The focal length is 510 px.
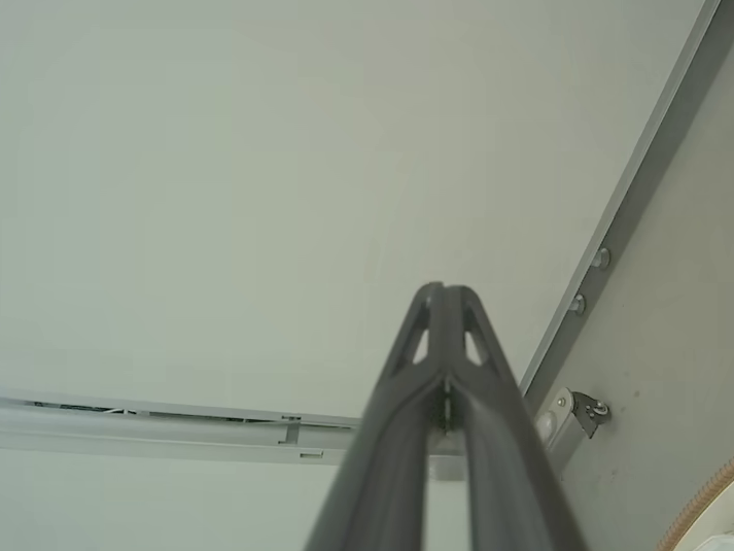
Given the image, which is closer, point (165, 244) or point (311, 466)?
point (165, 244)

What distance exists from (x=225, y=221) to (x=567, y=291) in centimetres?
54.2

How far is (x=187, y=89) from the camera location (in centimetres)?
62.3

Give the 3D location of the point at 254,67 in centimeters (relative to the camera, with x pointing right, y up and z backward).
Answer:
(-13.2, 24.8, -60.8)

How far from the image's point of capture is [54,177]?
0.68 meters

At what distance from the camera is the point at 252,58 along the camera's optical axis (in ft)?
1.98

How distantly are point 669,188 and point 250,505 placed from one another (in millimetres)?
765

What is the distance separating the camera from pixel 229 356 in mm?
872

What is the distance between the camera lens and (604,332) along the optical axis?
0.80 meters

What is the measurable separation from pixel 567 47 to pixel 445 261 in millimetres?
340

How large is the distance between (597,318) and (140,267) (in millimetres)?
727

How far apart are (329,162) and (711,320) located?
529 millimetres

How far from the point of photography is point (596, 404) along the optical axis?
2.495 feet

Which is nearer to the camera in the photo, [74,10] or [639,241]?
[74,10]

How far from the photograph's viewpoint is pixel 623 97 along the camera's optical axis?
617mm

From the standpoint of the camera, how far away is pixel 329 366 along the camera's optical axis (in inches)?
34.99

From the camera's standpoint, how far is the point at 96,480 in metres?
0.75

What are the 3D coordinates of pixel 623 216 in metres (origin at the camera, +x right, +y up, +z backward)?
(0.425, 0.097, -0.788)

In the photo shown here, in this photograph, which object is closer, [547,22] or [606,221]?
[547,22]

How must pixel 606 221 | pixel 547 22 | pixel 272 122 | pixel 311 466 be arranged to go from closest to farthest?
pixel 547 22 < pixel 272 122 < pixel 606 221 < pixel 311 466

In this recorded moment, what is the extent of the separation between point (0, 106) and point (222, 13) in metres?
0.29

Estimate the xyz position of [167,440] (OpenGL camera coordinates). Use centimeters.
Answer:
(-30.4, -25.4, -82.2)

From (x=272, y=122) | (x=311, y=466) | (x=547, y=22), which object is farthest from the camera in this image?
(x=311, y=466)
